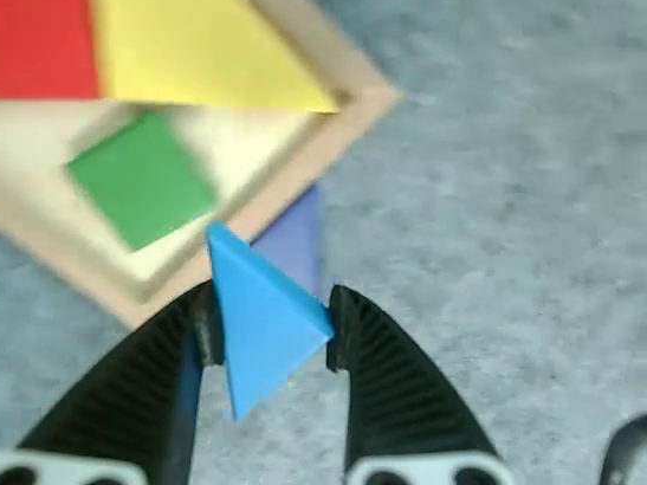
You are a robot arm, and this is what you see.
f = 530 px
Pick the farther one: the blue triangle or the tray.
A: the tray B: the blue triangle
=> A
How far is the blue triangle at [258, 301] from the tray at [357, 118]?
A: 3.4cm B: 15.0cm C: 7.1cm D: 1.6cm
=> C
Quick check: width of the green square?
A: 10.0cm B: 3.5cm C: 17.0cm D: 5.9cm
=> B
